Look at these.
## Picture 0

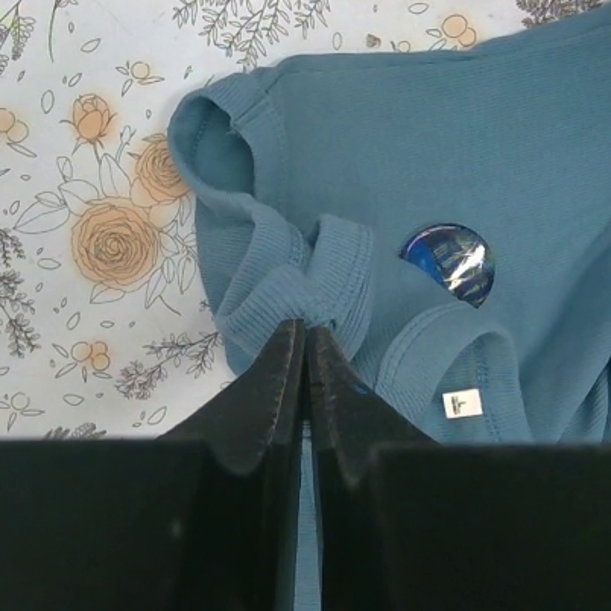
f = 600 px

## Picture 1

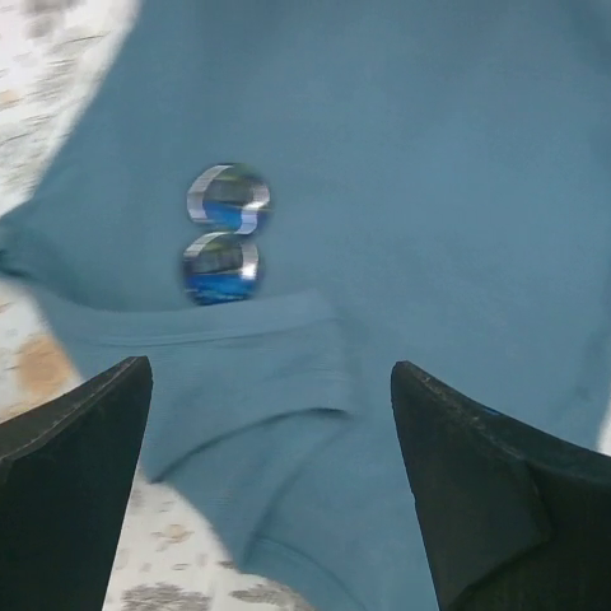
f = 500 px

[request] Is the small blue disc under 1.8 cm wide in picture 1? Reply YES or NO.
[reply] NO
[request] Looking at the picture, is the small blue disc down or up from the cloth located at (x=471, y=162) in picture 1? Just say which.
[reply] down
